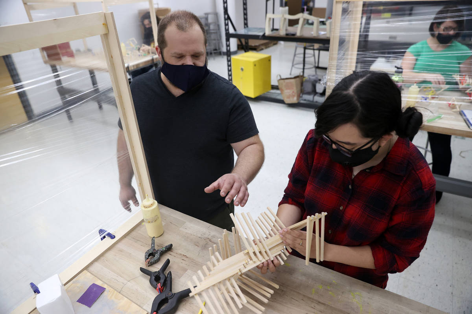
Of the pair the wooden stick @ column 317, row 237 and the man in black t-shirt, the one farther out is the man in black t-shirt.
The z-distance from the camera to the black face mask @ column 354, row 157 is 37.5 inches.
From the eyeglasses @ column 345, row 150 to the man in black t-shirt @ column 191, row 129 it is 21.7 inches.
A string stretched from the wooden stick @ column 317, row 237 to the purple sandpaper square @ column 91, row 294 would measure 24.6 inches.
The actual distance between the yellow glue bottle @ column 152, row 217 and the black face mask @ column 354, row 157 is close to 24.2 inches.
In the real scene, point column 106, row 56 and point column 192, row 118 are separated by 13.7 inches, point to point.
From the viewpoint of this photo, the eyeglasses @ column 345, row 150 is 37.6 inches away.
